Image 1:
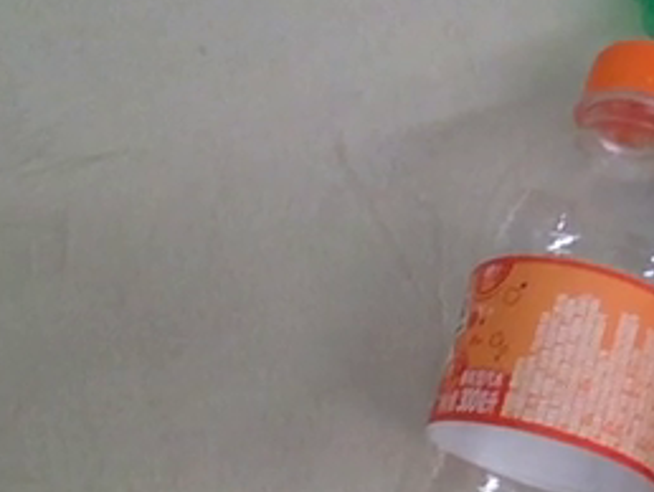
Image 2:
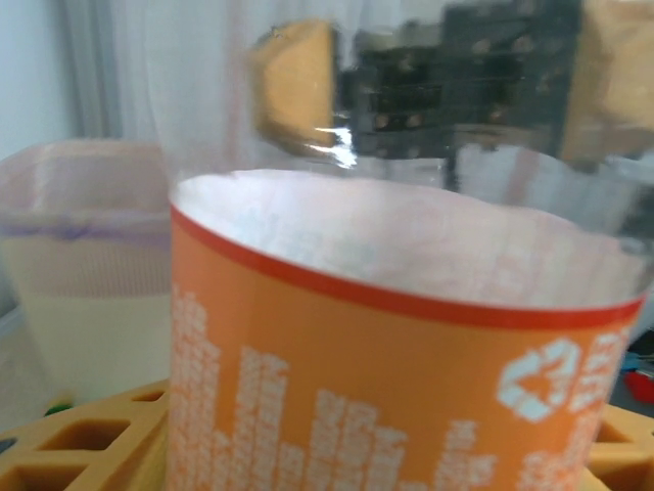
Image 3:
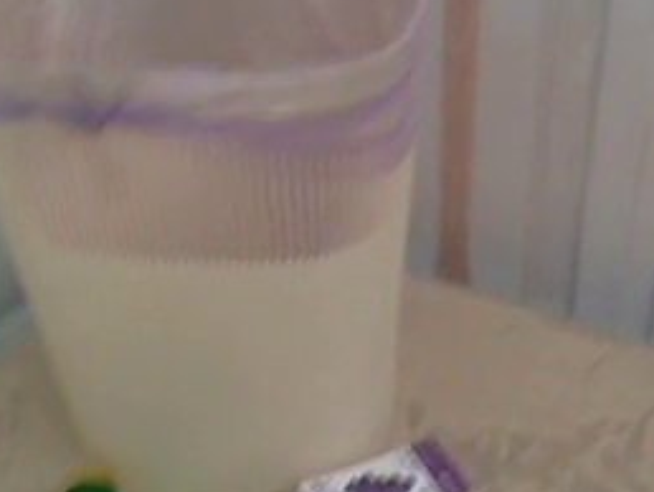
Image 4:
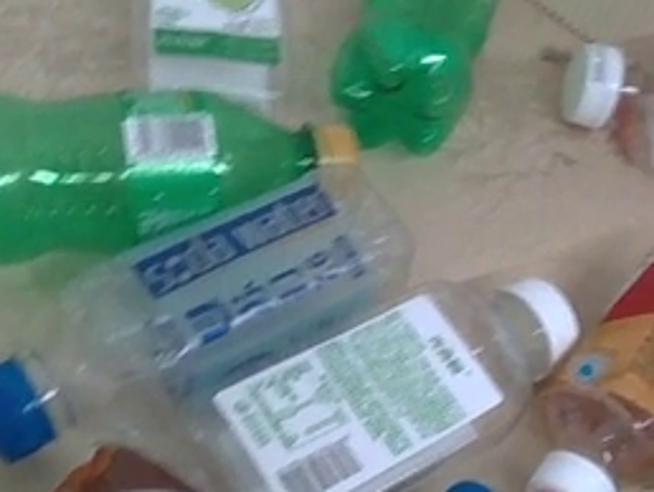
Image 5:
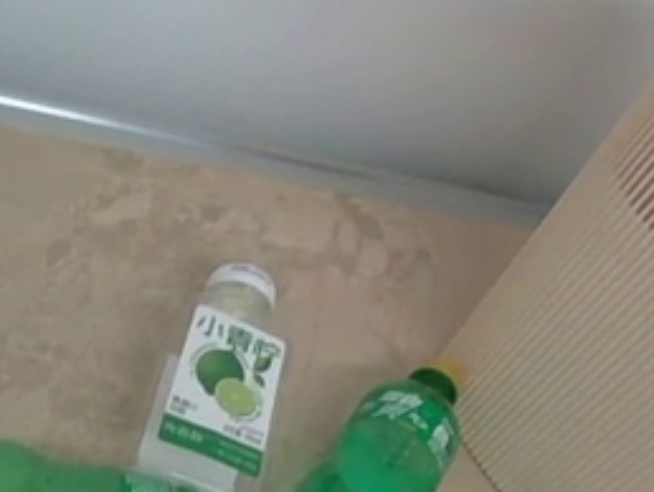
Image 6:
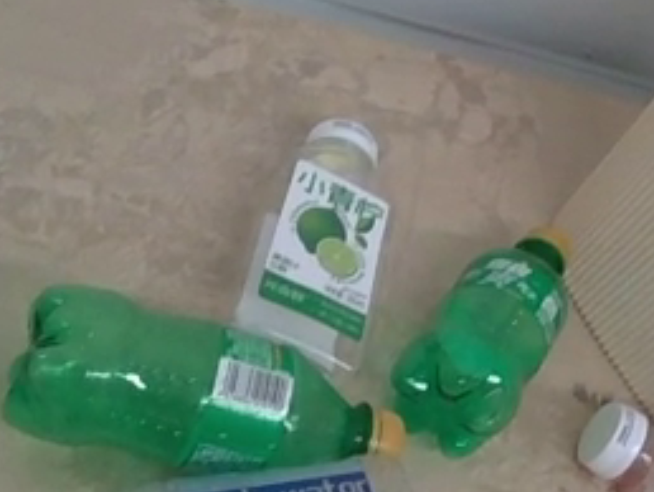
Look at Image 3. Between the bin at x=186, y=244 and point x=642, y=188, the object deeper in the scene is point x=642, y=188.
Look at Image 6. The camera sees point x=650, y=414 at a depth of 571 mm.
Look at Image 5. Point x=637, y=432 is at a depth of 530 mm.
